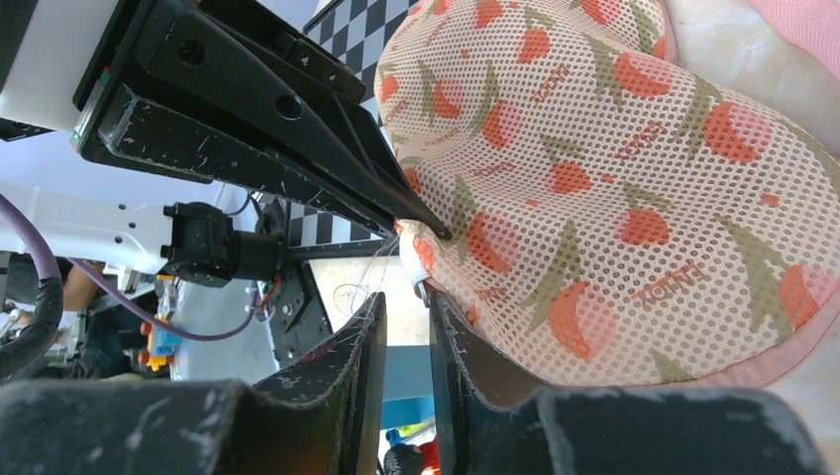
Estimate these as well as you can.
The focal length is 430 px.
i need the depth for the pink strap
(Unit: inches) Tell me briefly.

It's 7.6 in away.

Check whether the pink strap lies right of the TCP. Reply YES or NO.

YES

